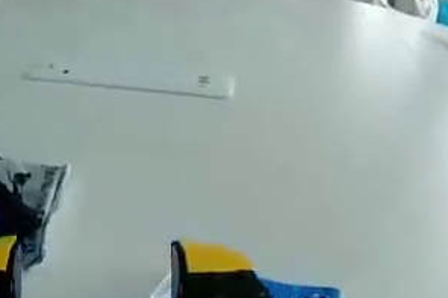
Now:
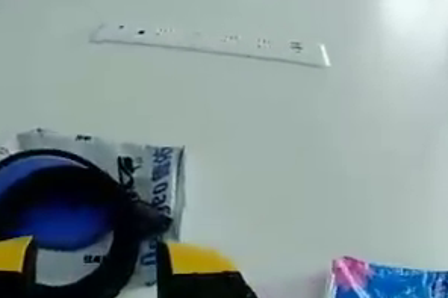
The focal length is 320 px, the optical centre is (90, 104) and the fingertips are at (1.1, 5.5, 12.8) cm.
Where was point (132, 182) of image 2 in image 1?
[22, 191]
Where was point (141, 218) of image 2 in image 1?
[26, 218]
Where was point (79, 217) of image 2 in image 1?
out of view
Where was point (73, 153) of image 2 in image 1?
out of view
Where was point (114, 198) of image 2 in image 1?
[6, 203]
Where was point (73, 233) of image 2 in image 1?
out of view
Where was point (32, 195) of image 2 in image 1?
out of view
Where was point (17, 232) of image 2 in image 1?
out of view
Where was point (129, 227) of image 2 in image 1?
[19, 225]
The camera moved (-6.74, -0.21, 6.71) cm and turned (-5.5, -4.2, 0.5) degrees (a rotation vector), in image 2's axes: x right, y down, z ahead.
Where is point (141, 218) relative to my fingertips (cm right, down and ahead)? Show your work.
Match in image 1: (26, 218)
Lens distortion: too large to triangulate
Depth ~ 18.0 cm
Right of the camera ~ 3.0 cm
Down from the camera ~ 6.8 cm
From the fingertips = (right, down, depth) - fingertips = (3.0, 6.8, 18.0) - (1.1, 5.5, 12.8) = (1.9, 1.3, 5.2) cm
Would the fingertips close on that exact spot? no
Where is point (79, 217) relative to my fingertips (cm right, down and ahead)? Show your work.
Match in image 1: out of view, so can't triangulate
Depth ~ 20.3 cm
Right of the camera ~ -0.8 cm
Down from the camera ~ 7.5 cm
From the fingertips = (right, down, depth) - fingertips = (-0.8, 7.5, 20.3) - (1.1, 5.5, 12.8) = (-1.9, 2.0, 7.5) cm
Would the fingertips close on that exact spot? no
